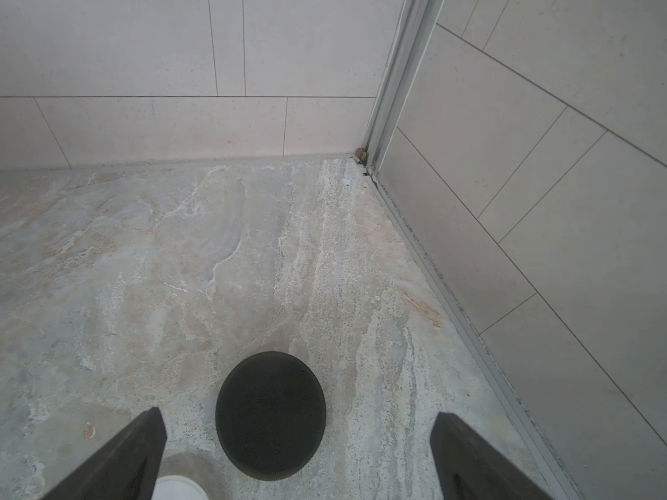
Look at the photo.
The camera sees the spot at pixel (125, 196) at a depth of 33.3 centimetres.
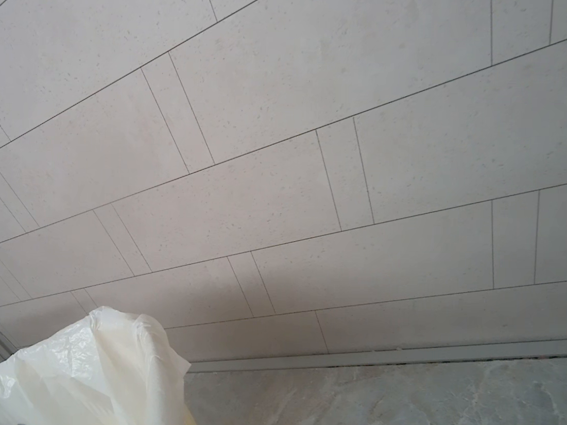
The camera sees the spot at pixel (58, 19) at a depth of 35.0 centimetres.
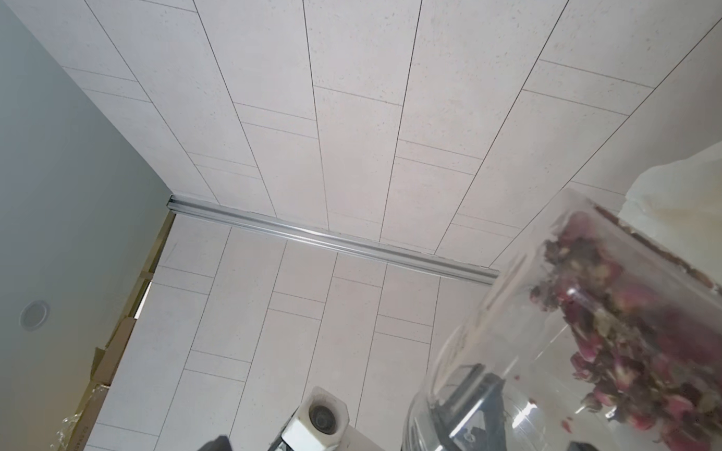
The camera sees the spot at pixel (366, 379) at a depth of 71.4 centimetres.
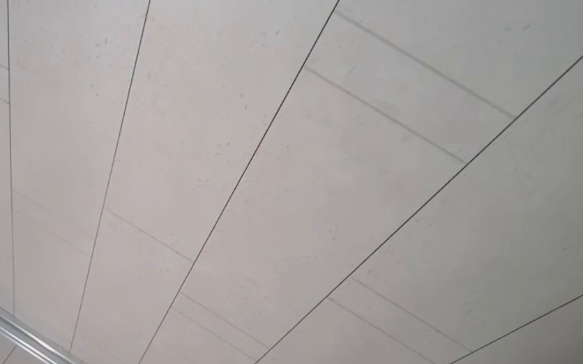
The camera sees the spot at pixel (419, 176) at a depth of 38.9 centimetres.
